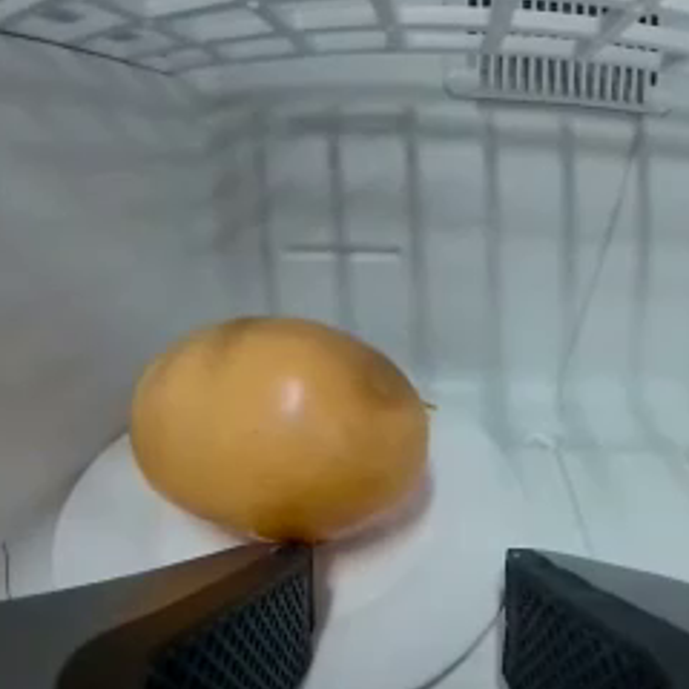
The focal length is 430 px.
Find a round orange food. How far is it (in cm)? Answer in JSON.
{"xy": [279, 432], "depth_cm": 9.7}
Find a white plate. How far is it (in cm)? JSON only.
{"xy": [127, 521], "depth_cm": 12.1}
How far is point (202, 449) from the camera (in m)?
0.10
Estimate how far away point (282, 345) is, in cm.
10.4
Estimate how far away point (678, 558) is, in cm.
12.4
